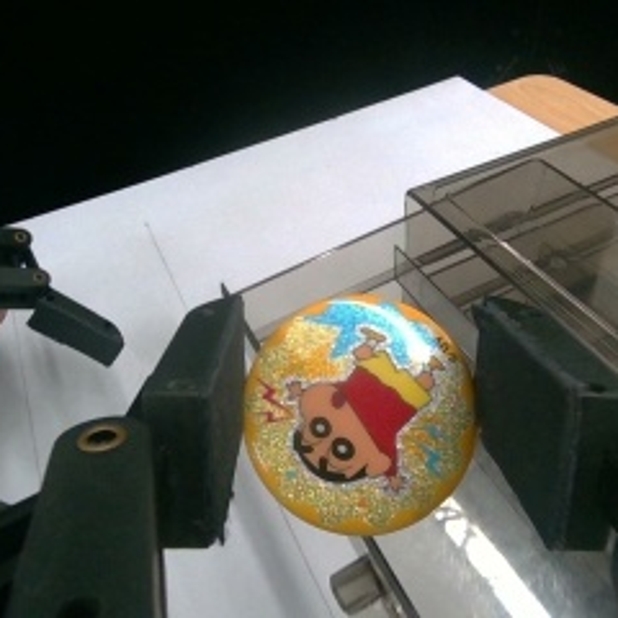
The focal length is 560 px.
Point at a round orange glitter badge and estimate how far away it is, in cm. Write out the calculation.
Location: (359, 392)
Opposite edges: (360, 297), (360, 534)
Apparent size = 534 - 297 = 237 px
Physical size ≈ 3.7 cm
Distance from the camera = focal length * physical size / apparent size = 560 * 3.7 / 237 = 8.7 cm
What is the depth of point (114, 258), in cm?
35.7
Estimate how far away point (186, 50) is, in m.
0.758
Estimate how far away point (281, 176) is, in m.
0.401
